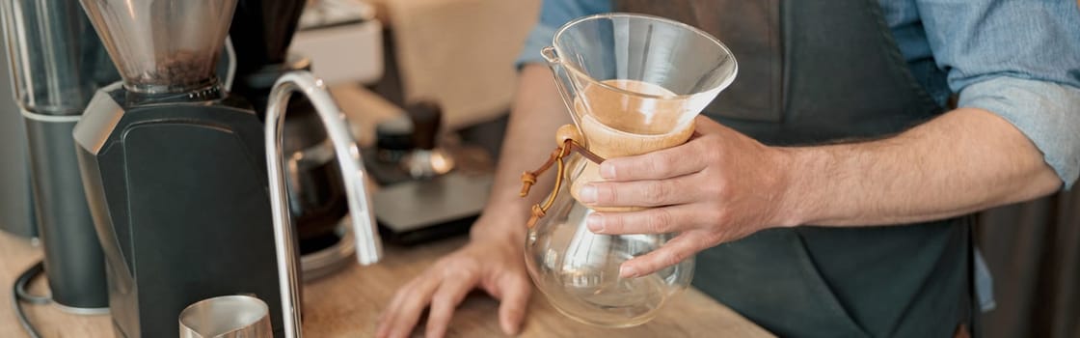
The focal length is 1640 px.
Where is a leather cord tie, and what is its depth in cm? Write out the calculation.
Pixel: (560, 162)
Edges: (526, 224), (579, 133)
Apparent size = sqrt((579 - 526)**2 + (224 - 133)**2) = 105 px
Real size ~ 7.1 cm
Distance from the camera = focal length * real size / apparent size = 1640 * 7.1 / 105 = 110.9 cm
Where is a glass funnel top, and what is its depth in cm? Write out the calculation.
Pixel: (639, 71)
Edges: (547, 56), (732, 78)
Apparent size = sqrt((732 - 547)**2 + (78 - 56)**2) = 186 px
Real size ~ 13.0 cm
Distance from the camera = focal length * real size / apparent size = 1640 * 13.0 / 186 = 114.6 cm
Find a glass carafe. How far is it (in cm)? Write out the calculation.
Pixel: (618, 122)
Edges: (581, 321), (646, 15)
Apparent size = sqrt((646 - 581)**2 + (321 - 15)**2) = 313 px
Real size ~ 21.9 cm
Distance from the camera = focal length * real size / apparent size = 1640 * 21.9 / 313 = 114.7 cm
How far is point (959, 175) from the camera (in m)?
1.301
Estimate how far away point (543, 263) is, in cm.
116.6
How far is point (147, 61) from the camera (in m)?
1.190
